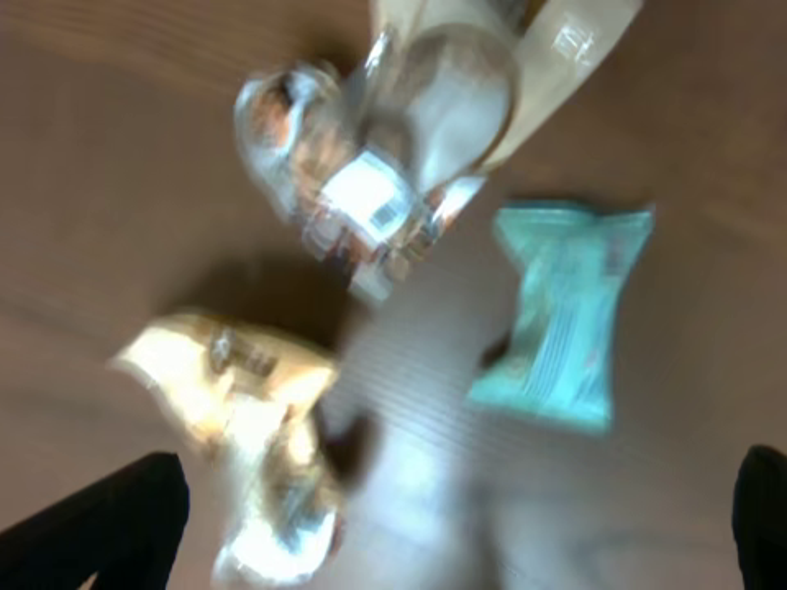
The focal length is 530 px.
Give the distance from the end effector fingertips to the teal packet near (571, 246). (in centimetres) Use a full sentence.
The gap between the jaw tips and the teal packet is about 22.0 cm.
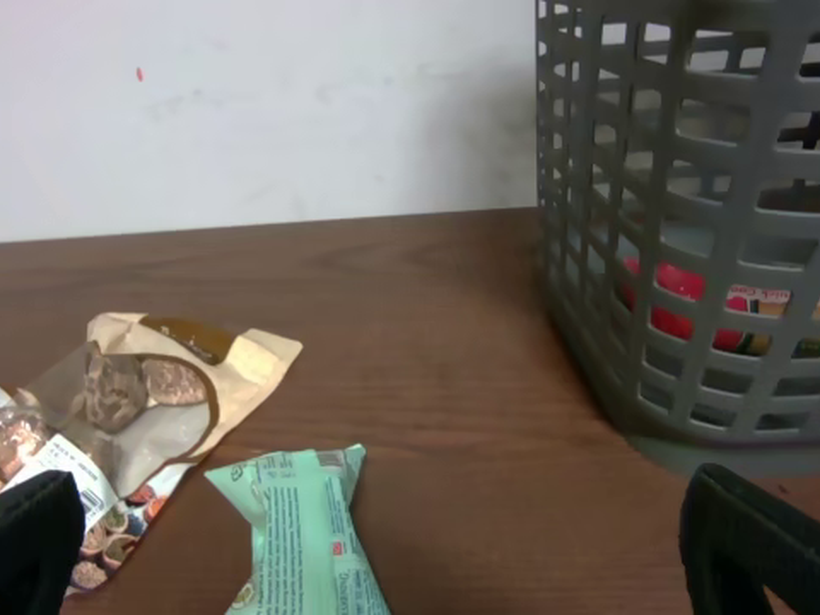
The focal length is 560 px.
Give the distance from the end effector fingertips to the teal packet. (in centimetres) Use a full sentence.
The gap between the jaw tips and the teal packet is about 16.4 cm.
